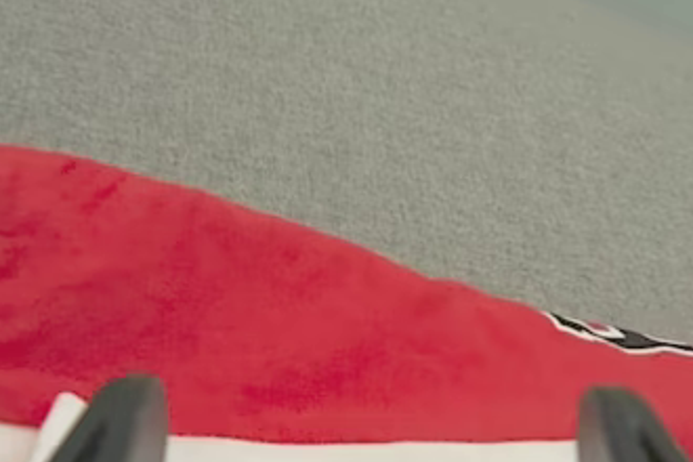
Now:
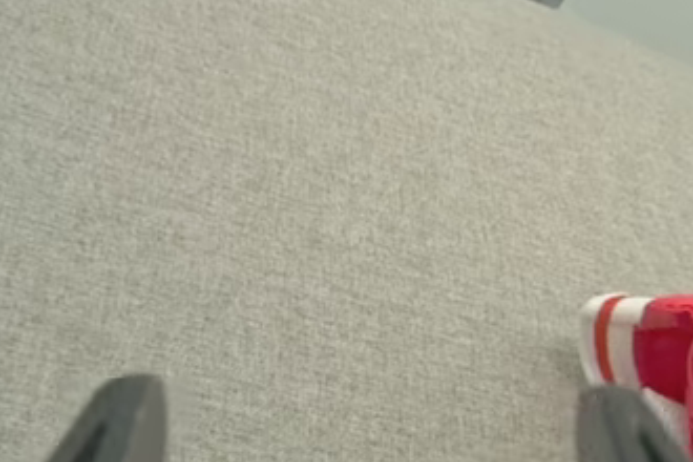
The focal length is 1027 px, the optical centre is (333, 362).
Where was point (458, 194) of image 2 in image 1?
[372, 171]
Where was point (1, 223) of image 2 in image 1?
out of view
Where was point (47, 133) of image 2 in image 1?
out of view
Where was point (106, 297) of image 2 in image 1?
out of view
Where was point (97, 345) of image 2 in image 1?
out of view
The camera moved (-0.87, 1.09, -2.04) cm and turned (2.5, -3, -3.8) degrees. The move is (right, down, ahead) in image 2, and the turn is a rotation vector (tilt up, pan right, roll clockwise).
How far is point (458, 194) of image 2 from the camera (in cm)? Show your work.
Match in image 1: (372, 171)
Lens distortion: small
Corrected for the turn = (372, 171) rotated by (-2.5, 3, 3.8) degrees = (437, 221)
Shift in y = 221 - 194 = 27 px
Pixels from centre = 221 - 362 = -141 px
Depth = (focal length * move down - pixels from centre * move ahead) / shift = (1027 * 1.09 - (-141) * (-2.04)) / 27 = (1119.43 - 287.64) / 27 = 831.79 / 27 = 30.8 cm
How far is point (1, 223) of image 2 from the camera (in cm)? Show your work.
Match in image 1: out of view, so can't triangulate
Estimated depth ≈ 23.3 cm
